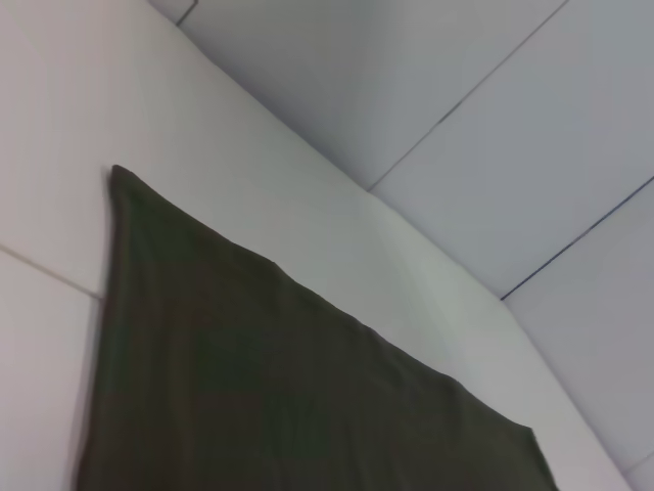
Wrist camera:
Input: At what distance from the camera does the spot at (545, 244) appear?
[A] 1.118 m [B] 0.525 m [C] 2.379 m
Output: A
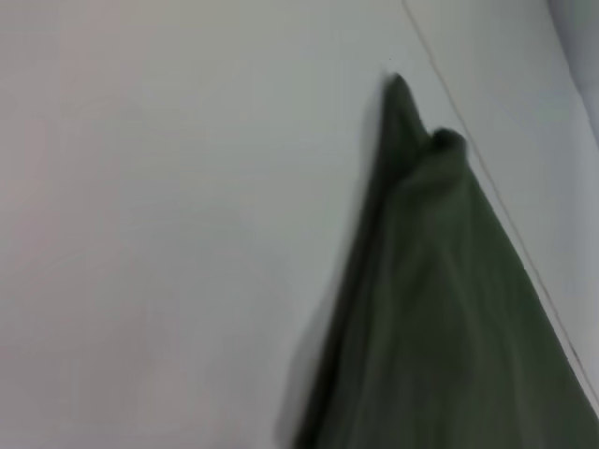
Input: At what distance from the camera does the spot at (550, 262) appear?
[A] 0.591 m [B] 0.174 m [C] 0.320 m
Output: A
